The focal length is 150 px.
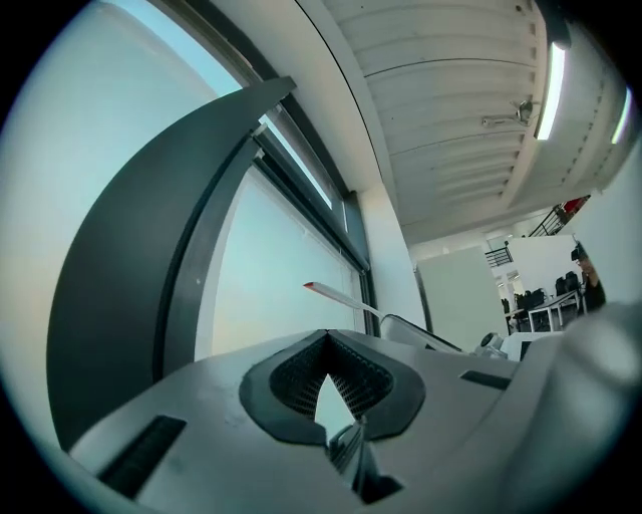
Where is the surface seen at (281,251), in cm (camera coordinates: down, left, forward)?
(-1.3, 11.2, 39.6)

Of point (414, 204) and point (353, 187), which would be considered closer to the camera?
point (353, 187)

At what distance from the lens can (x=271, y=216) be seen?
39.0cm

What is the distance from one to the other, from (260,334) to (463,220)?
2839mm

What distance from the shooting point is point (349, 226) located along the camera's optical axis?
3.636ft

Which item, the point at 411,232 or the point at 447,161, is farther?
the point at 411,232

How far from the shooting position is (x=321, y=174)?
0.96 metres

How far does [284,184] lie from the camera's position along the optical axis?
33.2cm

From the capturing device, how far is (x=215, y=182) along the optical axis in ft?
0.53

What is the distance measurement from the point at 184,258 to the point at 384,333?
222 millimetres

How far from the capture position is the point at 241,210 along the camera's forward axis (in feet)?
0.99

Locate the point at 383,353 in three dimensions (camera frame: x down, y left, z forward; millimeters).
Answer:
(49, -30, 66)

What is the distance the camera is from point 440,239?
2.08 meters

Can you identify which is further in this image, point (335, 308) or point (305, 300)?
point (335, 308)

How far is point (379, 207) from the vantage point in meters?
1.09

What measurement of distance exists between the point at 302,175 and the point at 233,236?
8.80 inches

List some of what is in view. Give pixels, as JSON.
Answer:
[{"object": "squeegee", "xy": [335, 297]}]

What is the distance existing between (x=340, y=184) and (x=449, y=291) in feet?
3.48
